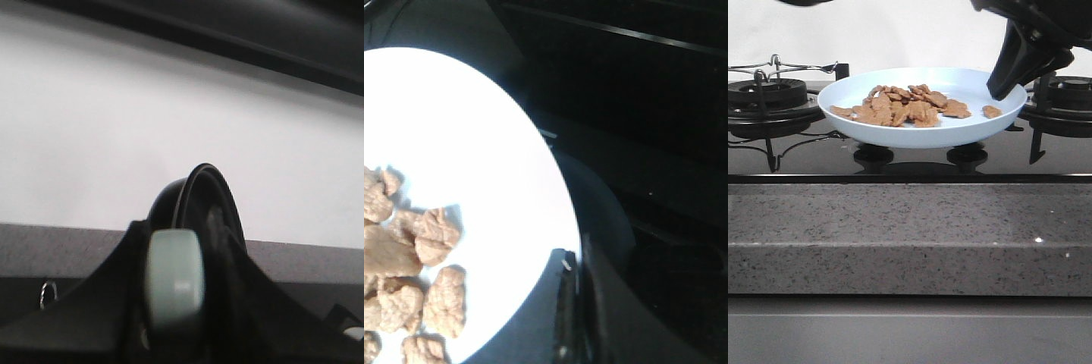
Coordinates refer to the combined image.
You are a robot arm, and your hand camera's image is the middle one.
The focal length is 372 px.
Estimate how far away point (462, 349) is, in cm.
14.2
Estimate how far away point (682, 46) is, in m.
0.189
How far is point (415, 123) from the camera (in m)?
0.145
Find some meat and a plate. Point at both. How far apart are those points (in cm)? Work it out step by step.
Meat: at (384, 259), depth ≈ 14.1 cm
Plate: at (445, 114), depth ≈ 13.6 cm
Difference across the image ≈ 5.9 cm
Depth difference = 14.1 − 13.6 = 0.5 cm
Total distance = √(difference across the image² + depth difference²) = √(5.9² + 0.5²) = 5.9 cm
